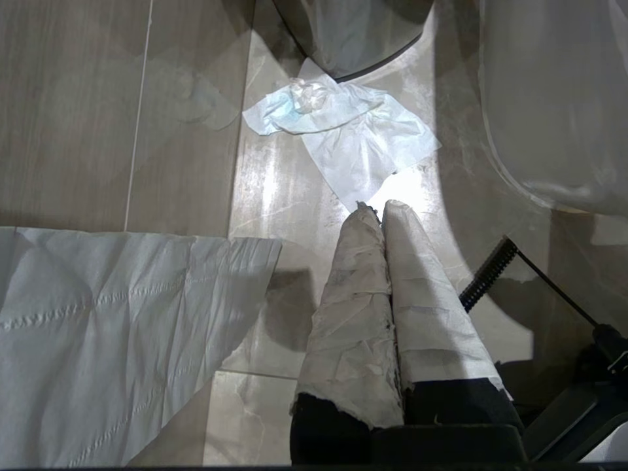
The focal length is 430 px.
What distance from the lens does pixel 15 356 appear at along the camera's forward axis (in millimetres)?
106

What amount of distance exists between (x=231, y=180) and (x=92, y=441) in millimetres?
487

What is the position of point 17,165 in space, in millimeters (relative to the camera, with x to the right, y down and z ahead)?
(-162, -38, 240)

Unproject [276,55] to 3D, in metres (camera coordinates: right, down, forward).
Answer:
(-0.055, -0.262, 0.624)

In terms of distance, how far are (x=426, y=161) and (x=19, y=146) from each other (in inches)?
19.27

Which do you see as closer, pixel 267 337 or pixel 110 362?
pixel 110 362

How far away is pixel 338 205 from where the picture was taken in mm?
611

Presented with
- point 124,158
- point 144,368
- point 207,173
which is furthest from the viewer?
point 207,173

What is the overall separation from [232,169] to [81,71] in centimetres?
33.5

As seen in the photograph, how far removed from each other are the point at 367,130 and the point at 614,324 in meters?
0.449

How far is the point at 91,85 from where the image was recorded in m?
0.290

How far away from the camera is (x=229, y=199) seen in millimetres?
613

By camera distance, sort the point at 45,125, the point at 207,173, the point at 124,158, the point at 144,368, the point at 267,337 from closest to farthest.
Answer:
the point at 144,368
the point at 45,125
the point at 124,158
the point at 207,173
the point at 267,337

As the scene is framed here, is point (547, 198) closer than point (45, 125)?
No

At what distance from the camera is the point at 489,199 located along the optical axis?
0.599 metres

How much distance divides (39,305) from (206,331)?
161mm

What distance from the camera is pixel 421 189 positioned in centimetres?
60.4

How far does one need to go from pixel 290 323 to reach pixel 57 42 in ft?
1.437

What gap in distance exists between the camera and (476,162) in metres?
0.601

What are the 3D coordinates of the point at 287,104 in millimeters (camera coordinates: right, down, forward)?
(-38, -187, 610)

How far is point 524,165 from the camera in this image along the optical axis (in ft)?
1.767

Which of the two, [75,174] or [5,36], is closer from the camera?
[5,36]

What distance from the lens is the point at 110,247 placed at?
0.140 meters
